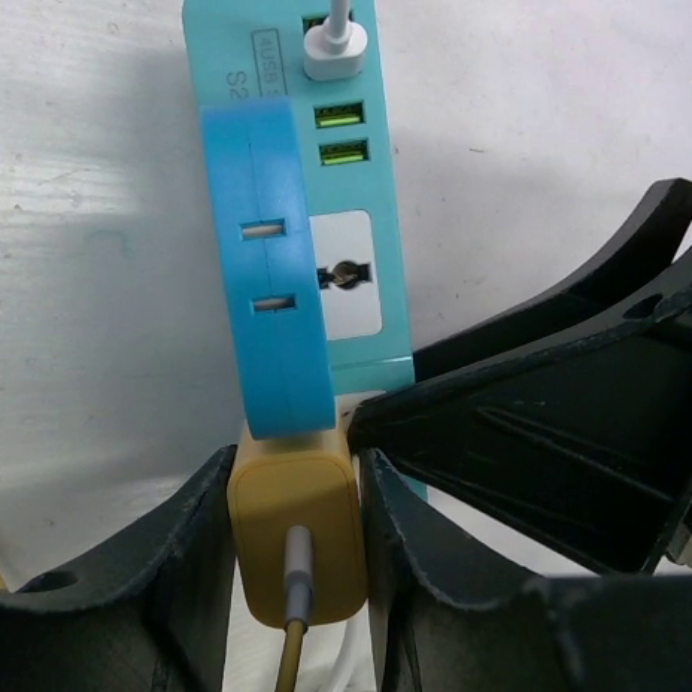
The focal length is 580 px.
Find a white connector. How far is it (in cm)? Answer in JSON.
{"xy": [334, 45], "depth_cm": 13.3}
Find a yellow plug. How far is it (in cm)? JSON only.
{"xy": [291, 480], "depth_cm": 11.7}
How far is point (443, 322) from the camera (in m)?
0.252
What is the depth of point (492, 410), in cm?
14.5
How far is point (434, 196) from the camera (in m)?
0.245
